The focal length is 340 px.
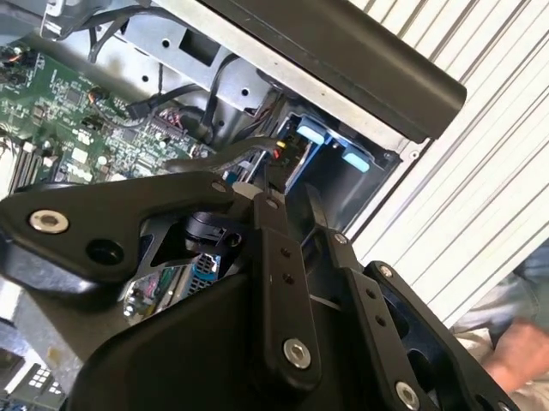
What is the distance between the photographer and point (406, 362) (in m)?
0.073

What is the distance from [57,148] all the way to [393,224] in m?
0.369

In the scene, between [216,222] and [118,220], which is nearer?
[118,220]

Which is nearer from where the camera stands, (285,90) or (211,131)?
(285,90)

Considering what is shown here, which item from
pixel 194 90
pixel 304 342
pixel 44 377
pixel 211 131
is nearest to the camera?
pixel 304 342

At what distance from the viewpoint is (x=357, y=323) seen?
0.081 m

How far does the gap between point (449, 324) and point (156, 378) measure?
19.77 inches

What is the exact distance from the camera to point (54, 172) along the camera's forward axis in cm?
34.1

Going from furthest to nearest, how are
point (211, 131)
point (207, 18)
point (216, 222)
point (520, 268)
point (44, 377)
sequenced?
point (520, 268) > point (44, 377) > point (211, 131) > point (207, 18) > point (216, 222)

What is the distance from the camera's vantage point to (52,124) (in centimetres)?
32.6

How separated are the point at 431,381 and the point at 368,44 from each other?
0.145 m

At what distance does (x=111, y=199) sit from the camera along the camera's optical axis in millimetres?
80

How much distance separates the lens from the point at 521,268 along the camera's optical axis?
0.711 metres

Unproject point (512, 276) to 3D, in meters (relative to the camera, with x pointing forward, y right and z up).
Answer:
(0.698, 0.497, -0.151)

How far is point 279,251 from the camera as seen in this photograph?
9.1 cm

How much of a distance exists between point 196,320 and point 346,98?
0.465 ft

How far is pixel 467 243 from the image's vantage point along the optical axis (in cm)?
40.5

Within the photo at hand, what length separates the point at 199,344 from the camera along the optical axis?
0.212 ft

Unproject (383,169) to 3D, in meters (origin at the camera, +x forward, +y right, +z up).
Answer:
(0.205, 0.067, 0.021)

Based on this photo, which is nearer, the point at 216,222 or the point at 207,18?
the point at 216,222

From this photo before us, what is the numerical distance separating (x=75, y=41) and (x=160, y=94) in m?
0.095

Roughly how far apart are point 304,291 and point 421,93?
0.452 feet

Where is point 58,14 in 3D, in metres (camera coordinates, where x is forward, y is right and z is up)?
(0.165, -0.106, 0.094)
